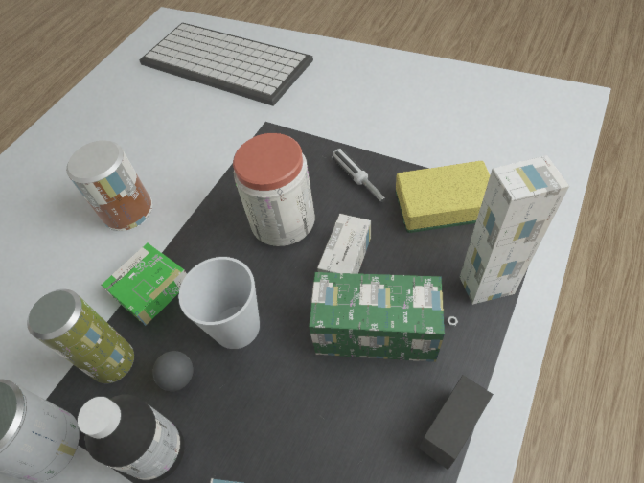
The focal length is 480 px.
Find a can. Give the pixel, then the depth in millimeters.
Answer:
[80,335], 451 millimeters

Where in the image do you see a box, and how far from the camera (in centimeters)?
(377,315), 47.8 centimeters

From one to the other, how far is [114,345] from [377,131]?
0.47 metres

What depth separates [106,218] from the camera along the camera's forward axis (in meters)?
0.64

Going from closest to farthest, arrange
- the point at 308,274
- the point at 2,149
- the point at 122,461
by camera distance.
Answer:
the point at 122,461 → the point at 308,274 → the point at 2,149

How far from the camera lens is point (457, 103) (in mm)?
752

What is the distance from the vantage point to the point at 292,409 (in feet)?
1.66

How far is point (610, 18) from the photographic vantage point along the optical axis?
2.19 metres

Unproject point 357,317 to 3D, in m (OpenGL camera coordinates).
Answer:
(0.036, -0.075, -0.479)

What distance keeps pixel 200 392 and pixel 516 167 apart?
1.287 ft

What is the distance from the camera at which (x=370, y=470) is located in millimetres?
468

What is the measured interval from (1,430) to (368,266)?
411mm

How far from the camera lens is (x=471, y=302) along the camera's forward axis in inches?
21.96

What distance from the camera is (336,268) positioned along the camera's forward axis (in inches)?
21.80

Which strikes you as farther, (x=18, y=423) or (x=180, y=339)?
(x=180, y=339)

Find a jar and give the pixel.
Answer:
(274, 188)

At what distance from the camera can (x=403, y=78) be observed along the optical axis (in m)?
0.80

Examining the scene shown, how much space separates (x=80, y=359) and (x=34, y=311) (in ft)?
0.22

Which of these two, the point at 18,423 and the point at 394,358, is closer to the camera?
the point at 18,423

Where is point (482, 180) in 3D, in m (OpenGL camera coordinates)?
(0.201, 0.076, -0.613)
